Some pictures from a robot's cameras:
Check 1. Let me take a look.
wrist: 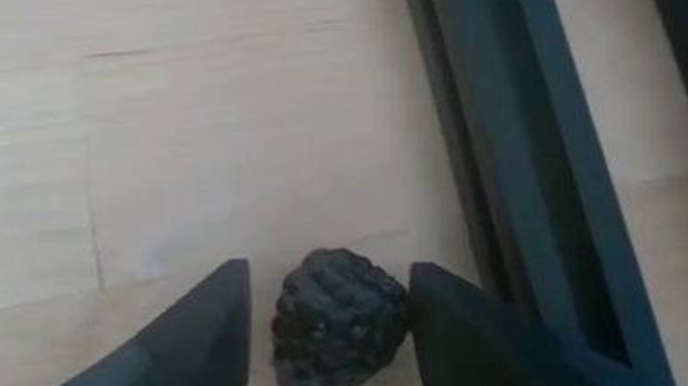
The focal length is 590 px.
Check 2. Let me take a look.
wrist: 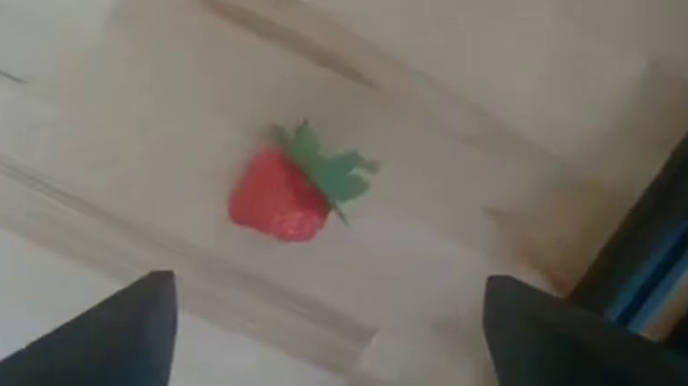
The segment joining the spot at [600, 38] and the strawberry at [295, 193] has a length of 12.0 centimetres.
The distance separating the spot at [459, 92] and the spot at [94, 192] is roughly 13.3 centimetres.
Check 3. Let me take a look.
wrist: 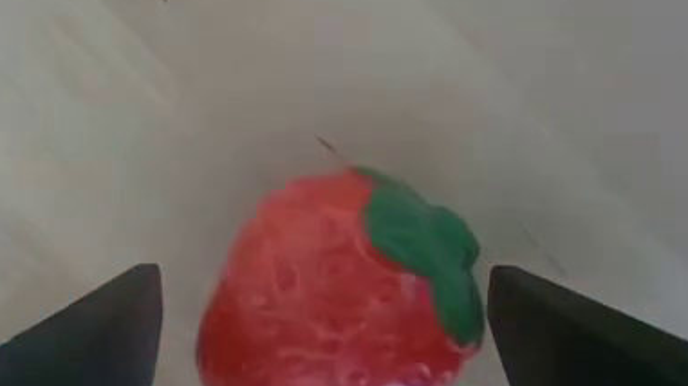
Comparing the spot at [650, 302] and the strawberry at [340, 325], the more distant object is the spot at [650, 302].
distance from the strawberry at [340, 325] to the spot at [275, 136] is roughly 4.4 centimetres
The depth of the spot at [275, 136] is 11.8 centimetres.
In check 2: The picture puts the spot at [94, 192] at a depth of 19.8 centimetres.
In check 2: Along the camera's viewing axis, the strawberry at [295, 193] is 19.0 centimetres out.
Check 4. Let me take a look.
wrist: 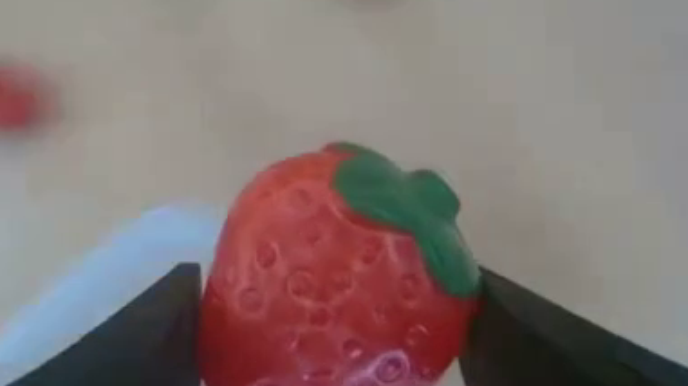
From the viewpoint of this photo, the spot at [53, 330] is 24.1 centimetres away.
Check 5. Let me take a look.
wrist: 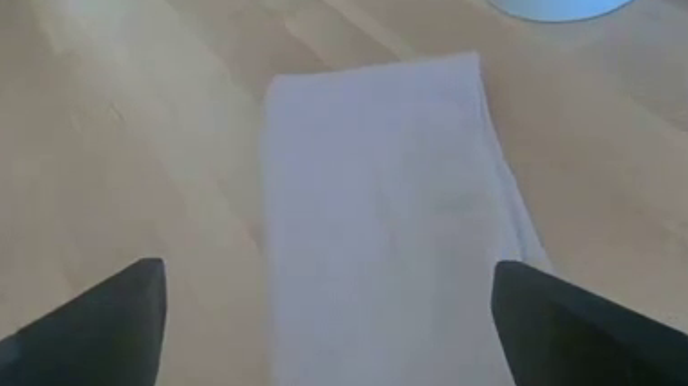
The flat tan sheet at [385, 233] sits 26.2 centimetres from the camera.
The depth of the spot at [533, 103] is 30.2 centimetres.
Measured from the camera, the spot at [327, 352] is 23.6 centimetres away.
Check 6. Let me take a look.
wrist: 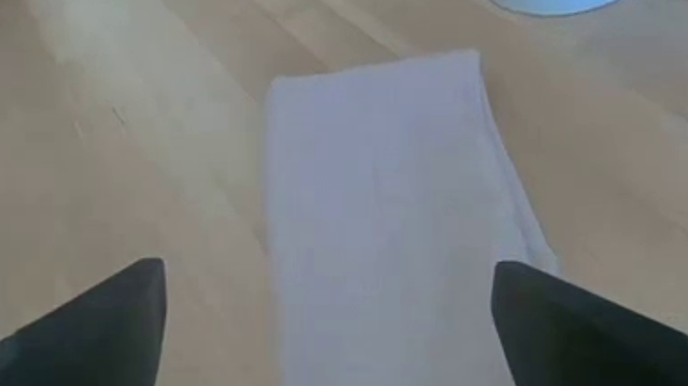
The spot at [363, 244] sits 26.2 centimetres from the camera.
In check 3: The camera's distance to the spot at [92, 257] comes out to 12.1 centimetres.
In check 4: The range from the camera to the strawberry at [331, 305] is 8.1 centimetres.
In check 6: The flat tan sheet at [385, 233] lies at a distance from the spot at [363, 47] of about 13.8 centimetres.
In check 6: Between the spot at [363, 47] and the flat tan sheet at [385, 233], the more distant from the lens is the spot at [363, 47].
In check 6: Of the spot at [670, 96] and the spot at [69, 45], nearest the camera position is the spot at [670, 96].
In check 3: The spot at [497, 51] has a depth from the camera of 11.6 centimetres.
